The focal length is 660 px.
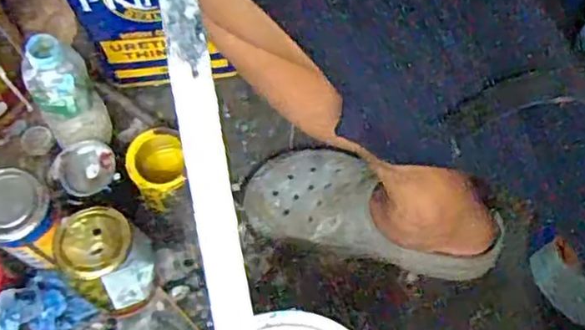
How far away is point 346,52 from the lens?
44.4 cm

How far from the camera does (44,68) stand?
24.30 inches

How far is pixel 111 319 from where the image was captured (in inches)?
28.43

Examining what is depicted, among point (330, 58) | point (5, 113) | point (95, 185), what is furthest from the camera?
point (5, 113)

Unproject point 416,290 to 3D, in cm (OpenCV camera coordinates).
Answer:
(13.8, 14.0, 72.7)

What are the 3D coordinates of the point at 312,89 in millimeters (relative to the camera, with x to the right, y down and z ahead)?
(15, -56, 489)

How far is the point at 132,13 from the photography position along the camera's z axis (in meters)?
0.69

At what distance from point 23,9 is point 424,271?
565 mm

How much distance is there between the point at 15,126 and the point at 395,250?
487 mm

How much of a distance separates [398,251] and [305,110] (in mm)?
247

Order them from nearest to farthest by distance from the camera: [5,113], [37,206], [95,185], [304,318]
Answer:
1. [304,318]
2. [37,206]
3. [95,185]
4. [5,113]

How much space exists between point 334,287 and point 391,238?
0.378 feet

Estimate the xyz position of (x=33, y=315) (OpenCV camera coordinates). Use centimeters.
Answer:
(-26.2, 15.3, 67.9)

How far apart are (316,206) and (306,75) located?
0.860 feet

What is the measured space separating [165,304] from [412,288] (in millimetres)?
275

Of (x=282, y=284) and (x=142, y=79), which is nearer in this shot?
(x=282, y=284)

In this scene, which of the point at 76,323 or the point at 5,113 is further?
the point at 5,113

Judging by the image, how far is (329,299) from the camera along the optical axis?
0.74 meters

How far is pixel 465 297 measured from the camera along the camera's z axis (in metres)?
0.71

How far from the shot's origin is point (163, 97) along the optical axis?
32.98 inches

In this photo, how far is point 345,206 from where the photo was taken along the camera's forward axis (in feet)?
2.29

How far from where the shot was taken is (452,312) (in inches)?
28.04

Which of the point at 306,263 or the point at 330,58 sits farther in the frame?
the point at 306,263
